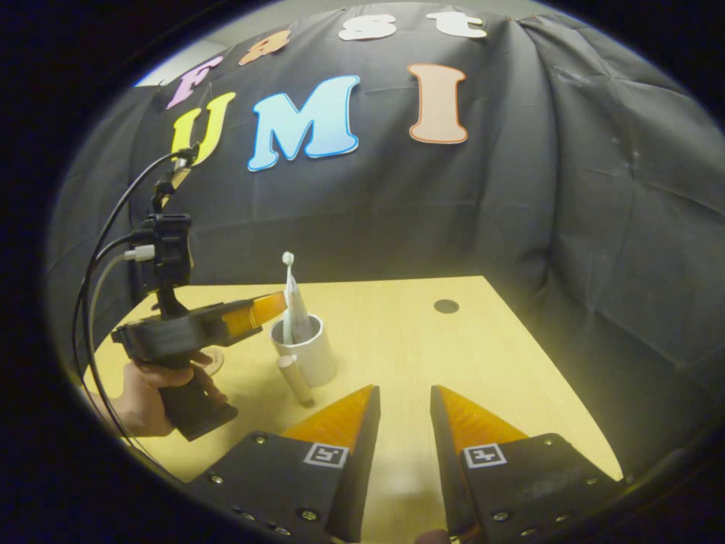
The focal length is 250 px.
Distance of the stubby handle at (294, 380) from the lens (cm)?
roughly 25.8 cm
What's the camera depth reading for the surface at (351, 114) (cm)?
roughly 52.0 cm
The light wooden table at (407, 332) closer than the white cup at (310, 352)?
no
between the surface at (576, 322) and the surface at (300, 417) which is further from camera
the surface at (576, 322)
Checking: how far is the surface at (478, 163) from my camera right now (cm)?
roughly 53.9 cm
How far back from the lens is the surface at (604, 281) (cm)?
roughly 36.0 cm
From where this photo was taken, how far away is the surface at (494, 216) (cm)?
roughly 58.3 cm
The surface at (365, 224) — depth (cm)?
roughly 63.8 cm
